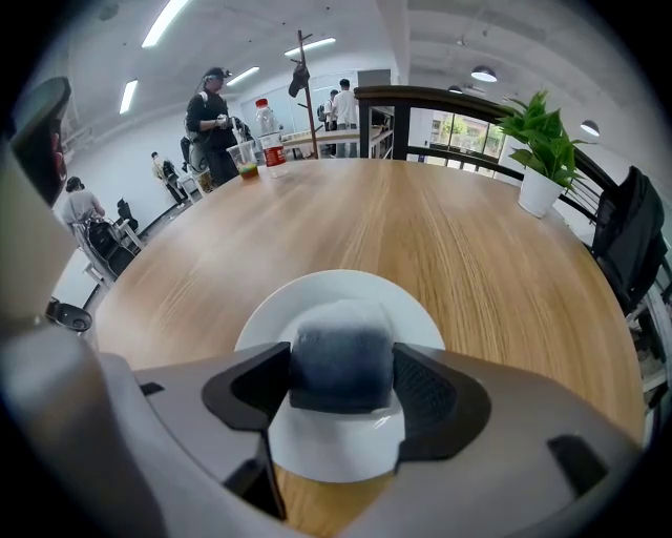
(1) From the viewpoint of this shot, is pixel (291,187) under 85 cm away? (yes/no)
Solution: yes
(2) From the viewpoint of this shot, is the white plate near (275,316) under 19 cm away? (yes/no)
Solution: yes
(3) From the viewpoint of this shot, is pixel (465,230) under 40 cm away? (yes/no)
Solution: yes
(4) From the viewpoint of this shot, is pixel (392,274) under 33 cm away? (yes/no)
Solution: yes
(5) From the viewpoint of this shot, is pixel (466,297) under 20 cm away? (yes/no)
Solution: yes
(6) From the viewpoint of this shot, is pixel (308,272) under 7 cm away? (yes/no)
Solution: no
